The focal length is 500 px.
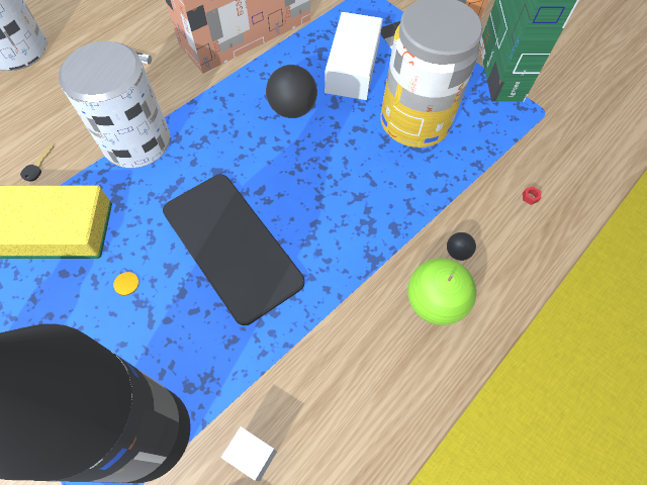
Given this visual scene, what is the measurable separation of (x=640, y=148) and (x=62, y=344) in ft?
1.96

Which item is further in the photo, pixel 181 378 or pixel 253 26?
pixel 253 26

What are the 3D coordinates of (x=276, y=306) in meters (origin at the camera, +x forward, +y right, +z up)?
(0.466, -0.044, -0.060)

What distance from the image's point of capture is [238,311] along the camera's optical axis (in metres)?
0.46

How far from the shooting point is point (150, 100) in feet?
1.58

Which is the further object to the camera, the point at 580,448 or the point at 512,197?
the point at 580,448

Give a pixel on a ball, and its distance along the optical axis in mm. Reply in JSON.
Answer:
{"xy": [291, 91], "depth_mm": 521}

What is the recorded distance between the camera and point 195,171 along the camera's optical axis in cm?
53.4

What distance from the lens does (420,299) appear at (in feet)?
1.41

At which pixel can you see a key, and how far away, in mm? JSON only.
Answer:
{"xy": [34, 168], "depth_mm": 529}

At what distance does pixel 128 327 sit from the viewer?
457 millimetres

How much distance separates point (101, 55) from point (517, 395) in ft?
3.44

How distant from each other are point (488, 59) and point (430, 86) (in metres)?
0.18

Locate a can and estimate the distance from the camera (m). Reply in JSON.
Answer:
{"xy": [115, 102], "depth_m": 0.446}

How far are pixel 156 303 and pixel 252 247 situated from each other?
0.342 ft

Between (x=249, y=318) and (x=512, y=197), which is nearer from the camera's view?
(x=249, y=318)

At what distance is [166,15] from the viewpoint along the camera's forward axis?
639 millimetres

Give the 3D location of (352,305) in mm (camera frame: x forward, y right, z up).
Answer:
(470, 27, -60)

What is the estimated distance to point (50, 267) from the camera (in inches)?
18.98

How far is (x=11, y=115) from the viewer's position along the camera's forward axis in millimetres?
564
